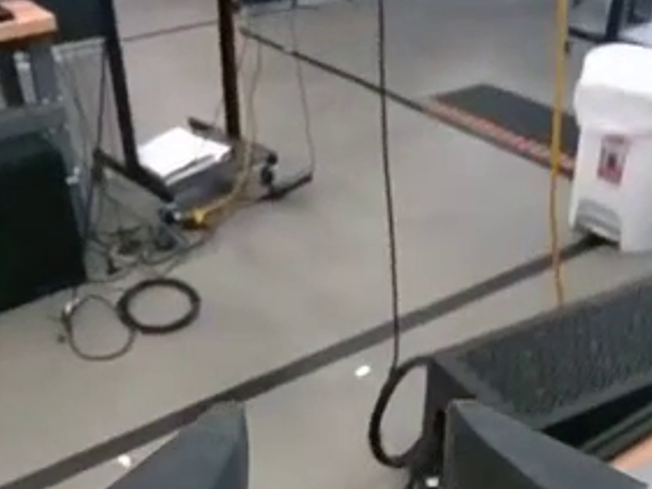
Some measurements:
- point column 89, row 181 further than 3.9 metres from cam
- No
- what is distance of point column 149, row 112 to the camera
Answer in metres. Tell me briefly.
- Relative to the camera, point column 149, row 112 sits at a depth of 3.718 metres.
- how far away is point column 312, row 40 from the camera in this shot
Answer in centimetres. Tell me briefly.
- Along the camera's viewing axis, point column 312, row 40 is 492.9 centimetres out.
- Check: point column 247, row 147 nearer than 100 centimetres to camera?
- No
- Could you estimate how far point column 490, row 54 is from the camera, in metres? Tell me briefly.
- From the viewpoint of this photo, point column 490, row 54 is 4.602 metres away.
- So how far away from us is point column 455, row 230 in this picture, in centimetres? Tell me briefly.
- The z-distance from the camera to point column 455, row 230 is 282.3 centimetres.
